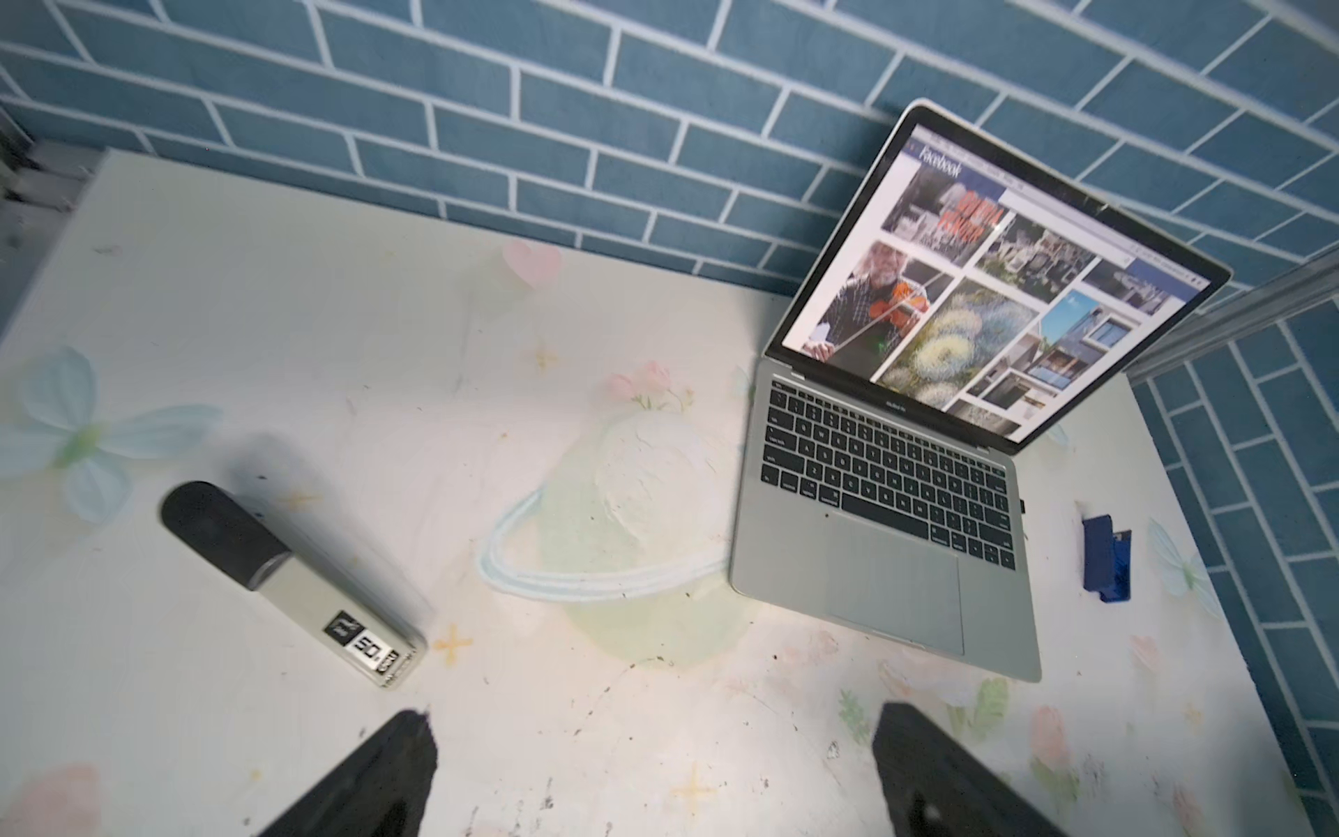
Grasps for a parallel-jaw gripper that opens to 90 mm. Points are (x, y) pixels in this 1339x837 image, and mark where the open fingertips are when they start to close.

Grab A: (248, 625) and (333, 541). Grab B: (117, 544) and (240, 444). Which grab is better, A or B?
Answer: A

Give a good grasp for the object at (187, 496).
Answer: [[269, 627], [340, 555]]

